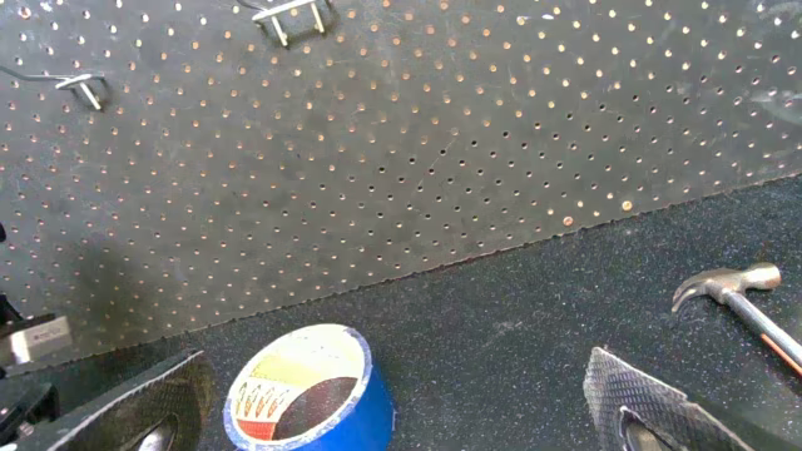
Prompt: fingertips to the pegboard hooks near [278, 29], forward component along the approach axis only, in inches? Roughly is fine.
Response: 10in.

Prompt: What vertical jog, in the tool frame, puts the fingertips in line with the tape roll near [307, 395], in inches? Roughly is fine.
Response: Down 7in.

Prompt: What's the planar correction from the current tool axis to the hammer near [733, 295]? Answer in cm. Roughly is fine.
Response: Right 20cm, down 8cm.

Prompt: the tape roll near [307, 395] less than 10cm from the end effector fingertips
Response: No.

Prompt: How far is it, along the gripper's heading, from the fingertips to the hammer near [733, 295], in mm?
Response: 129mm.

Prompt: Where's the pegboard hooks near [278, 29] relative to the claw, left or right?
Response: Left.

